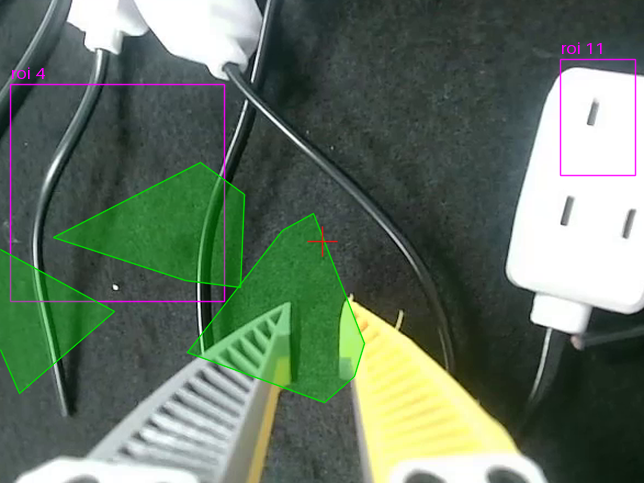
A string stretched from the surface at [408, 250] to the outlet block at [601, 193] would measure 0.048 metres.
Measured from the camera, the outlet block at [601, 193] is 0.105 metres away.
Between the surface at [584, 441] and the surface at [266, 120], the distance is 0.125 metres.
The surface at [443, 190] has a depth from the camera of 0.138 metres.
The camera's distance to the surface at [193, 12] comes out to 0.132 metres.
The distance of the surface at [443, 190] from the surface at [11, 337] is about 0.169 metres.
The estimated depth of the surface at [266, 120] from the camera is 0.155 metres.
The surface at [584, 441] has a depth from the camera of 0.127 metres.
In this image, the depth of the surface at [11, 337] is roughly 0.191 metres.
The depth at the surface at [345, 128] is 0.147 metres.
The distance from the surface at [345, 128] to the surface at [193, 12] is 0.051 metres.
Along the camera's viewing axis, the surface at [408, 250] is 0.136 metres out.
